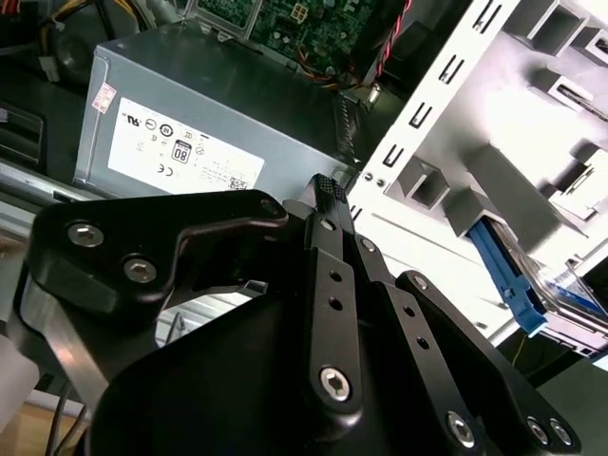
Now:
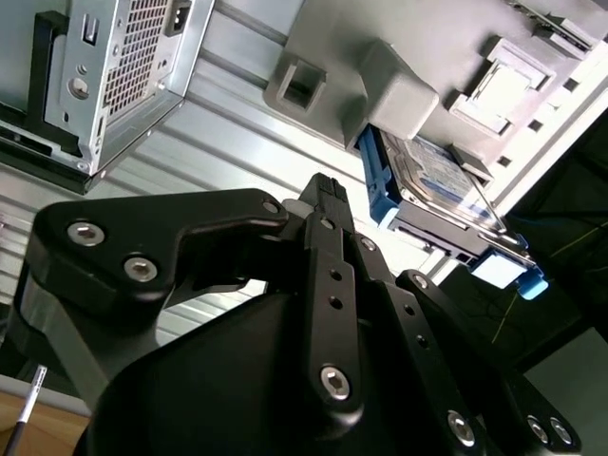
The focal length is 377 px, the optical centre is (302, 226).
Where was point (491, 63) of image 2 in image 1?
[586, 166]
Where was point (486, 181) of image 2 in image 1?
[575, 262]
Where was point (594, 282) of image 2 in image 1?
out of view
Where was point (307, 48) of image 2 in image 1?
[426, 151]
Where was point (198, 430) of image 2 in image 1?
on the gripper
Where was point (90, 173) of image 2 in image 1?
hidden
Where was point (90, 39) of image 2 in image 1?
hidden
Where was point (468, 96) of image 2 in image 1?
[563, 191]
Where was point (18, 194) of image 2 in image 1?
hidden
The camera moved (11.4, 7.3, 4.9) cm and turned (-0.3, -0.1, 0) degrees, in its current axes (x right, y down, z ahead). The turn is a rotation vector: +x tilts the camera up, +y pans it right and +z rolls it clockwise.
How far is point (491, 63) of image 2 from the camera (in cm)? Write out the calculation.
In image 1: (586, 166)
Lens distortion: small
With the camera's turn undone = (586, 166) rotated by (0.3, 0.1, 0) degrees = (587, 164)
Disparity in y = 164 - 63 = 101 px
Pixels from centre = 164 - 226 = -62 px
Depth = (focal length * move down - pixels from centre * move ahead) / disparity = (377 * 7.3 - (-62) * 4.9) / 101 = (2752.1 - (-303.8)) / 101 = 3055.9 / 101 = 30.3 cm
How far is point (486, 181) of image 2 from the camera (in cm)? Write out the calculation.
In image 1: (575, 262)
Lens distortion: small
With the camera's turn undone = (575, 262) rotated by (0.3, 0.1, 0) degrees = (576, 260)
Disparity in x = 576 - 486 = 90 px
Pixels from centre = 576 - 302 = 274 px
Depth = (focal length * move right - pixels from centre * move ahead) / disparity = (377 * 11.4 - 274 * 4.9) / 90 = (4297.8 - 1342.6) / 90 = 2955.2 / 90 = 32.8 cm
